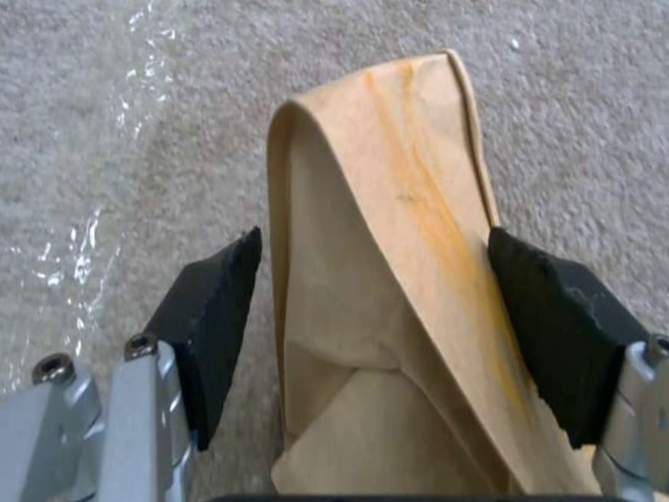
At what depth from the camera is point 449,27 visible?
21.1cm

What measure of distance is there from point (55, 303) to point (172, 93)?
84 mm

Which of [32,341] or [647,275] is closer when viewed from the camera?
[32,341]

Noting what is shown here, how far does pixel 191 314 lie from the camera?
0.087m

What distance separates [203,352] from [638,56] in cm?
27.7

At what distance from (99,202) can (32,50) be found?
2.79 inches

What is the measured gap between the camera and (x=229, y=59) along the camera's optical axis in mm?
187

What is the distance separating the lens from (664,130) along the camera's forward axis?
0.204 metres

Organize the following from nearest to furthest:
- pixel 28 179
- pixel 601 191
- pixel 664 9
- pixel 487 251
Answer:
pixel 487 251 → pixel 28 179 → pixel 601 191 → pixel 664 9

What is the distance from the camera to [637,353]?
74mm

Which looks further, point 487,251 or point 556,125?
point 556,125

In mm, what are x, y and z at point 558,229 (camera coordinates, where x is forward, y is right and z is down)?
(177, 110, -8)

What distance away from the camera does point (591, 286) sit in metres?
0.091

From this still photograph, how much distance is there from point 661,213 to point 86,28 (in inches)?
11.67

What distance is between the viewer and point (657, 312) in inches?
6.57

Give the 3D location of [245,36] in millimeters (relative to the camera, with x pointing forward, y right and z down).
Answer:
(193, -46, -84)

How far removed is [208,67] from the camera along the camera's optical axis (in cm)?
18.4

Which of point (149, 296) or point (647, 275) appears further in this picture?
point (647, 275)

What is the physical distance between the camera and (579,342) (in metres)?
0.087

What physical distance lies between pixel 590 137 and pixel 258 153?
0.176m

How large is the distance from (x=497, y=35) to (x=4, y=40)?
24.9 cm

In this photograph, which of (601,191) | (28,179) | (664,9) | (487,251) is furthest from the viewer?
(664,9)

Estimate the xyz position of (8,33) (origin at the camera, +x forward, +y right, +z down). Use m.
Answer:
(0.176, -0.150, -0.075)
